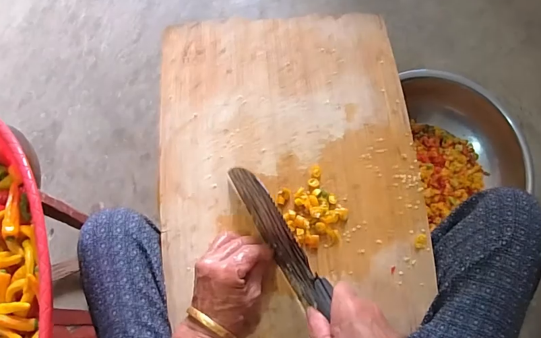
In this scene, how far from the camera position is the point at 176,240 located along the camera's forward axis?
46.0 centimetres

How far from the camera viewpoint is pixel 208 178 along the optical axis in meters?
0.483

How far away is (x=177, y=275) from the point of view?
0.445 metres

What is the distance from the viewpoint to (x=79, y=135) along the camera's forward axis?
0.844 m

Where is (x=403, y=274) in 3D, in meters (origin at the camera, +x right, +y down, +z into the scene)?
(0.152, 0.119, 0.446)

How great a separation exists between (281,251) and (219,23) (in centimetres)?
33.2

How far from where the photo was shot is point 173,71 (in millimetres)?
534

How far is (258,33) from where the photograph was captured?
55.2cm

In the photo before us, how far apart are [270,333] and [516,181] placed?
23.39 inches

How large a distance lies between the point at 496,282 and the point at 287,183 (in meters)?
0.255

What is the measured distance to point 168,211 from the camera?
1.544 ft

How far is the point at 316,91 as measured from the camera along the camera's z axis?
1.708 feet

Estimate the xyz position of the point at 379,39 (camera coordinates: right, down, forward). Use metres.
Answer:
(0.149, -0.185, 0.550)

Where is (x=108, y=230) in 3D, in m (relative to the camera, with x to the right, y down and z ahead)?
(-0.173, 0.061, 0.414)

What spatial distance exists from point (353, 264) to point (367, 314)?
0.123 m

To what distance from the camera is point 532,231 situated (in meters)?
0.366
